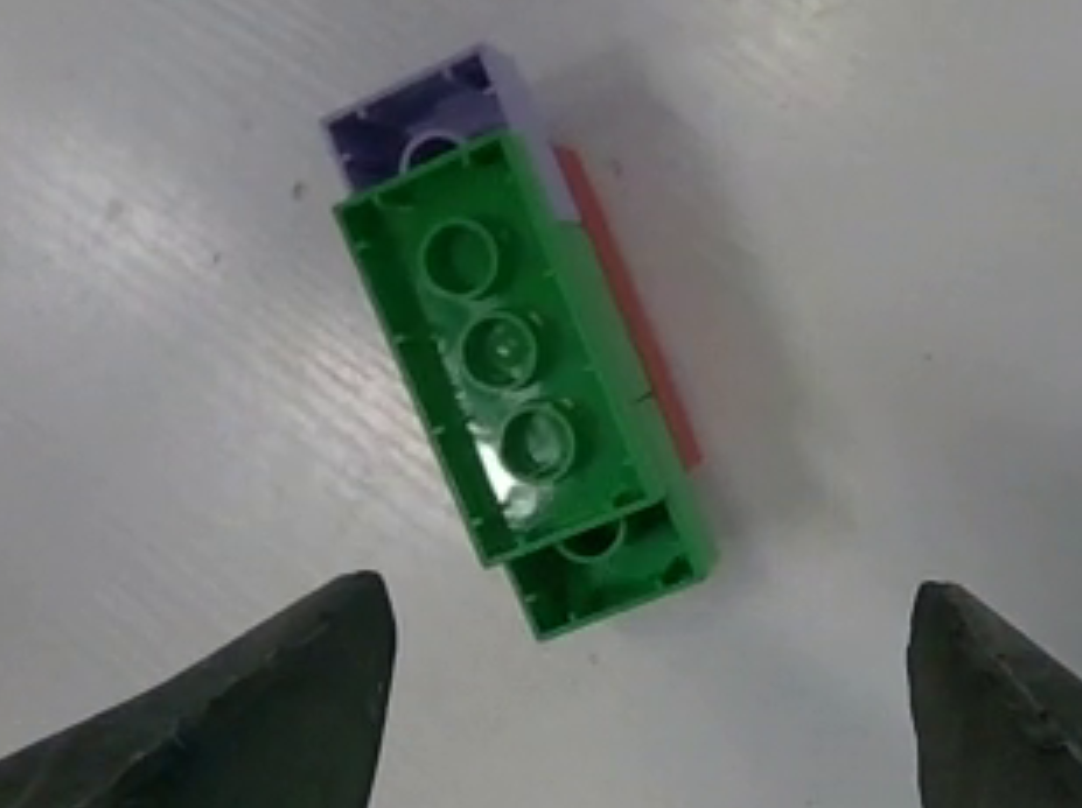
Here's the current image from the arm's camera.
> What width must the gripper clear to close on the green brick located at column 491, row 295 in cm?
about 3.5 centimeters
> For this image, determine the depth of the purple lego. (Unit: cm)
about 22.9 centimeters
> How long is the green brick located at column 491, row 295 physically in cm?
about 6.3 centimeters
